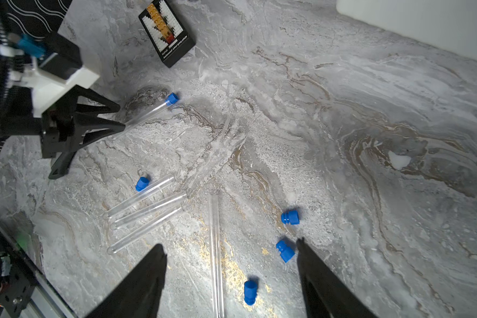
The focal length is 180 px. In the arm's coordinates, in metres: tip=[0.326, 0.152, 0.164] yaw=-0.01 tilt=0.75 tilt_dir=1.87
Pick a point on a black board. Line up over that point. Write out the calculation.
Black board: at (167, 36)
Going straight down, the gripper lands at: (266, 223)
Offset right in the picture ≈ -0.166 m
Offset up in the picture ≈ 0.298 m
Picture right, in the arm's axes = (cos(yaw), sin(yaw)) = (cos(-0.01), sin(-0.01)) = (1.000, -0.010)
Picture up, in the arm's axes = (-sin(yaw), cos(yaw)) = (0.010, 1.000)
Move = offset right × picture right + offset up × picture up = -0.166 × (1.000, -0.010) + 0.298 × (0.010, 1.000) = (-0.163, 0.300) m
Target = tip + move = (0.326, 0.152) + (-0.163, 0.300) = (0.163, 0.452) m
Distance to move = √((-0.163)² + 0.300²) = 0.341 m
Lined up to begin with (within 0.02 m)? 0.341 ≥ 0.02, so no
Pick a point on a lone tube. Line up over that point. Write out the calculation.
Lone tube: at (216, 255)
Going straight down, the gripper lands at: (266, 223)
Offset right in the picture ≈ -0.071 m
Offset up in the picture ≈ -0.041 m
Picture right, in the arm's axes = (cos(yaw), sin(yaw)) = (cos(-0.01), sin(-0.01)) = (1.000, -0.010)
Picture up, in the arm's axes = (-sin(yaw), cos(yaw)) = (0.010, 1.000)
Move = offset right × picture right + offset up × picture up = -0.071 × (1.000, -0.010) + (-0.041) × (0.010, 1.000) = (-0.071, -0.040) m
Target = tip + move = (0.326, 0.152) + (-0.071, -0.040) = (0.255, 0.112) m
Distance to move = √((-0.071)² + (-0.040)²) = 0.081 m
Lined up to begin with (within 0.02 m)? 0.081 ≥ 0.02, so no
